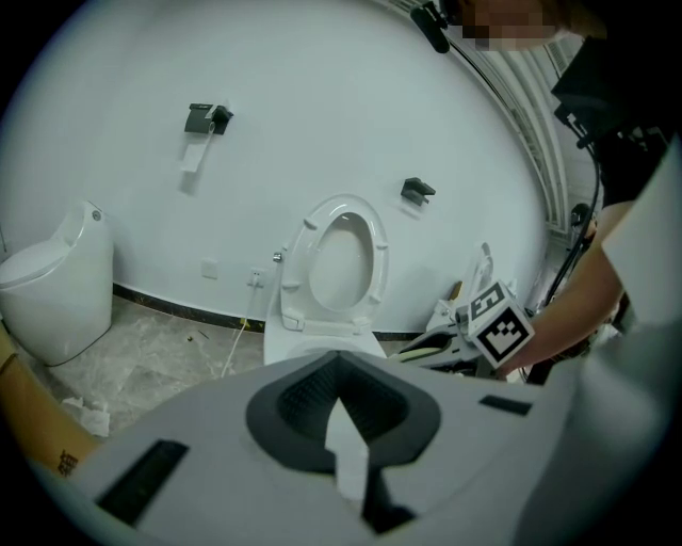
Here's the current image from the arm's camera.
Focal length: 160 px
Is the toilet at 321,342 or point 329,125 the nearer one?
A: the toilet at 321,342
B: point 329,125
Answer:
A
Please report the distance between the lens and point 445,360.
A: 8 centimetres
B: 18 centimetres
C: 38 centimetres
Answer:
B
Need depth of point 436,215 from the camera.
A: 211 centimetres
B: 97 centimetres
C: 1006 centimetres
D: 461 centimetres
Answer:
B
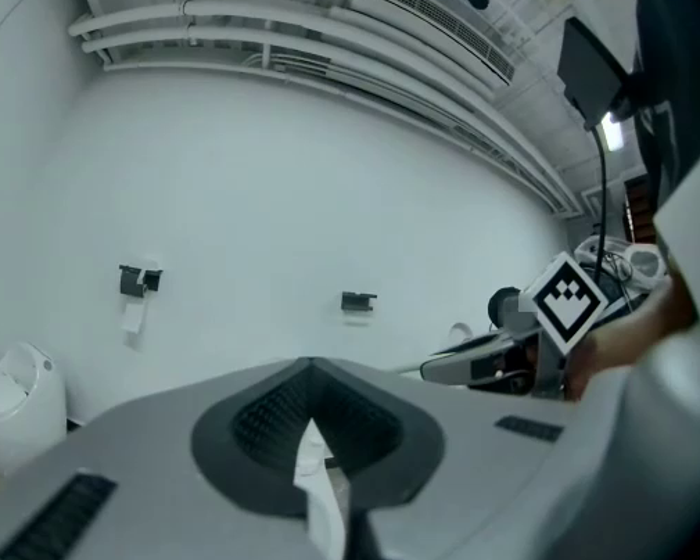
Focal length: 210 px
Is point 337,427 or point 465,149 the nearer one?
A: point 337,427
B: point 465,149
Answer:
A
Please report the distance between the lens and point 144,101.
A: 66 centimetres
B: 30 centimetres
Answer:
A
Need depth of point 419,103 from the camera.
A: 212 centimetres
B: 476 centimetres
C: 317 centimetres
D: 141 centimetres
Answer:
D
